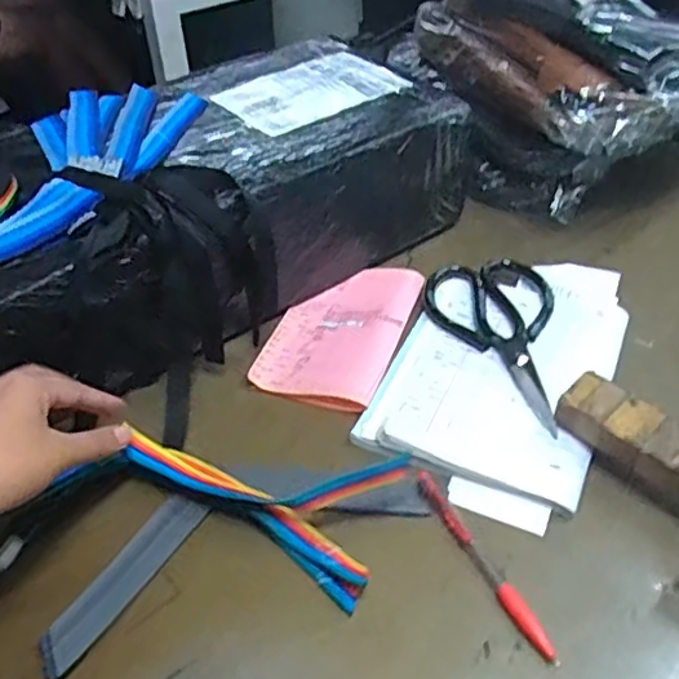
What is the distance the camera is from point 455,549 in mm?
431

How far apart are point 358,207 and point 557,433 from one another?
0.232 m

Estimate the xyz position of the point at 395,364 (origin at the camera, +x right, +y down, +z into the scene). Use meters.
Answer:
(0.042, 0.019, 0.538)

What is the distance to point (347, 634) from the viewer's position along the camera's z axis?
39.8 cm

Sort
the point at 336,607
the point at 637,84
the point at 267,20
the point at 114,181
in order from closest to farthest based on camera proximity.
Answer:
the point at 336,607 < the point at 114,181 < the point at 637,84 < the point at 267,20

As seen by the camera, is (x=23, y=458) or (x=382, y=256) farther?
(x=382, y=256)

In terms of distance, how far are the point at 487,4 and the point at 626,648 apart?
0.560 meters

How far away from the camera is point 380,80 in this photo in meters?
0.634

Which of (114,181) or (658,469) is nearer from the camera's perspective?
(658,469)

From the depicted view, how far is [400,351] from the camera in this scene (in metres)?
0.549

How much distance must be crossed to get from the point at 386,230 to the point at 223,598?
332 millimetres

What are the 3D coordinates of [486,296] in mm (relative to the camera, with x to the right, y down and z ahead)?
(119, -35, 585)

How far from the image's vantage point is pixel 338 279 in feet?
2.010

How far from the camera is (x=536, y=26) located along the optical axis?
2.175 ft

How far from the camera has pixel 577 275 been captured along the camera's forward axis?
0.611m

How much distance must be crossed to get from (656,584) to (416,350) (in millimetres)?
224

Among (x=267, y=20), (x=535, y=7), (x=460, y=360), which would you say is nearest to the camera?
(x=460, y=360)

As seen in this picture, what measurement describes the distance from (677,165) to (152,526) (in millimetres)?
678

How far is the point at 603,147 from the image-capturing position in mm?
588

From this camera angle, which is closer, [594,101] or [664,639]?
[664,639]

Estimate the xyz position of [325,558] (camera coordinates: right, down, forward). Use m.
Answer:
(-0.008, 0.129, 0.424)

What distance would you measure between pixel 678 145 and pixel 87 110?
0.613 meters

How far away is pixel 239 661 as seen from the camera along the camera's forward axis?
392 mm
